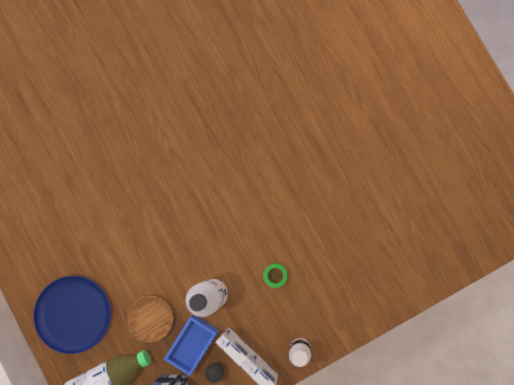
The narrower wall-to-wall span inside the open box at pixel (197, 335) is 5 cm.
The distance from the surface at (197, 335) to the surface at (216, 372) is 9 cm.
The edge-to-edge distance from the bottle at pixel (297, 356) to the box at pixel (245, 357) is 5 cm.
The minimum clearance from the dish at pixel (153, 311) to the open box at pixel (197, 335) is 2 cm.
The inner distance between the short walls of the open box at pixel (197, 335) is 9 cm.
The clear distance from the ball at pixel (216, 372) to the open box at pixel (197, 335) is 2 cm.
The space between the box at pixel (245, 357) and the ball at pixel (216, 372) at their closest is 4 cm.
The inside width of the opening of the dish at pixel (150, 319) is 9 cm.
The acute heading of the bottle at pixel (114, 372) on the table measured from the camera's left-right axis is 27°.
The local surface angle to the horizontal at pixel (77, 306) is 0°.
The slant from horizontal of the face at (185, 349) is 0°.
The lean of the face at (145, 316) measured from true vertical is 90°.
